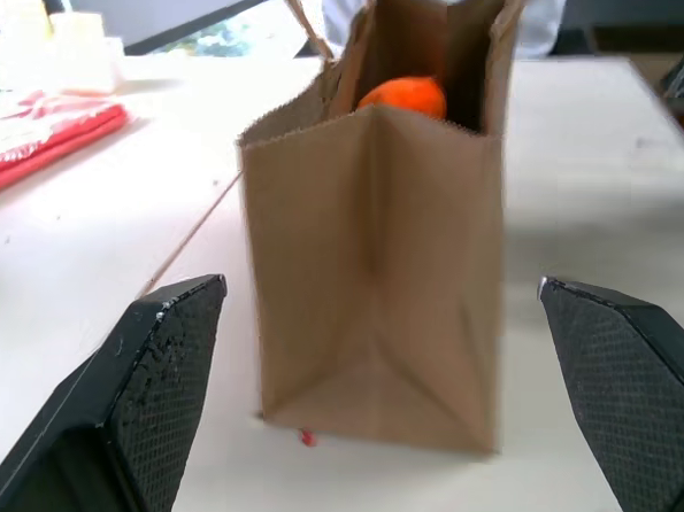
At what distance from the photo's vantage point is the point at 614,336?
75 mm

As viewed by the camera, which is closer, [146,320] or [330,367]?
[146,320]

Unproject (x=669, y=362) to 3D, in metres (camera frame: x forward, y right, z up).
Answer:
(0.064, 0.046, -0.015)

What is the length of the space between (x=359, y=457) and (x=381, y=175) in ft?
0.39

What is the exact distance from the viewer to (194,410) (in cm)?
8.0

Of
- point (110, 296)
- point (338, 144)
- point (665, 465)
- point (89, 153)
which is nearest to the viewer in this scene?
point (665, 465)

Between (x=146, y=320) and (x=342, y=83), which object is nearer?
(x=146, y=320)

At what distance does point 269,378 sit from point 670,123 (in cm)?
47.8

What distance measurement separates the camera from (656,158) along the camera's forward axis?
1.287 feet

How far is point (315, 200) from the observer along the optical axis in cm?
15.4

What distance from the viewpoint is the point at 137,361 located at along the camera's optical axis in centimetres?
6.3

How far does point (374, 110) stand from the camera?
14.9 centimetres

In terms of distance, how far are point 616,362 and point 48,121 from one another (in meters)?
0.54

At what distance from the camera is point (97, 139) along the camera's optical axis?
1.546 ft

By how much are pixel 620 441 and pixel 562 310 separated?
0.03 m

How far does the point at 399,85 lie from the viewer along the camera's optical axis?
24.7 centimetres

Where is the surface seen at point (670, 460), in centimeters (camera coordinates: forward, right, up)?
(6.2, 4.6, -2.9)

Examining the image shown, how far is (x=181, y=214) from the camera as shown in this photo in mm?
350

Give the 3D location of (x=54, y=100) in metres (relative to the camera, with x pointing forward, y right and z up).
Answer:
(0.500, -0.322, 0.175)

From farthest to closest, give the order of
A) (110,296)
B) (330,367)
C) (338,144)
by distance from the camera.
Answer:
(110,296) > (330,367) > (338,144)

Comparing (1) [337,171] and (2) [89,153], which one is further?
(2) [89,153]

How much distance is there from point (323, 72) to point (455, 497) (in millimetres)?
182

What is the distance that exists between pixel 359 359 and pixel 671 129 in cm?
42.5
